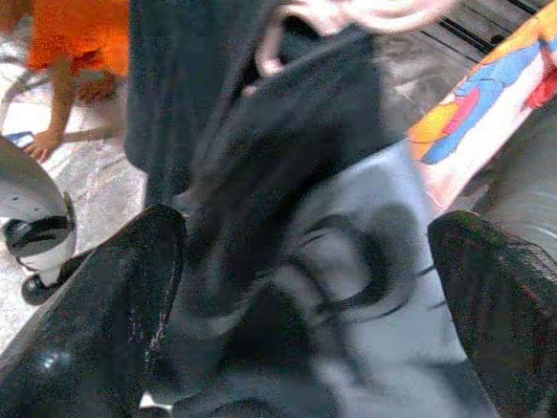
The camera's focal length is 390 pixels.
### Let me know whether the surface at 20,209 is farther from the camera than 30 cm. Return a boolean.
true

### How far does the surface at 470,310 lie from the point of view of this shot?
8.4 cm

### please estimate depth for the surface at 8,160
40.7 cm

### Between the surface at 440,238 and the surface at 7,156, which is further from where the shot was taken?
the surface at 7,156

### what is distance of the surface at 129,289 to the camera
6.6 cm

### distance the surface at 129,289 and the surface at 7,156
43.4 cm

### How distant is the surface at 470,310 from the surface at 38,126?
109.0 cm

